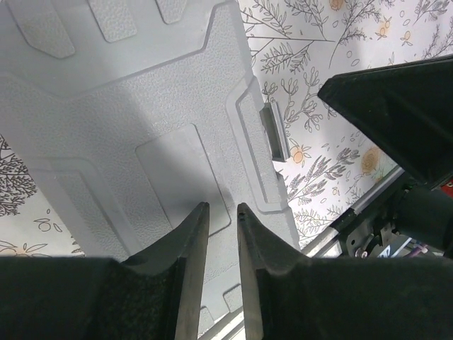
**Question:** how far till the fingertips are even with the grey tool case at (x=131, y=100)
**Answer:** Approximately 0.8 inches

**Question:** If the jaws kept going straight ahead, would they pass within 1 inch of the grey tool case? Answer yes or no.
**Answer:** No

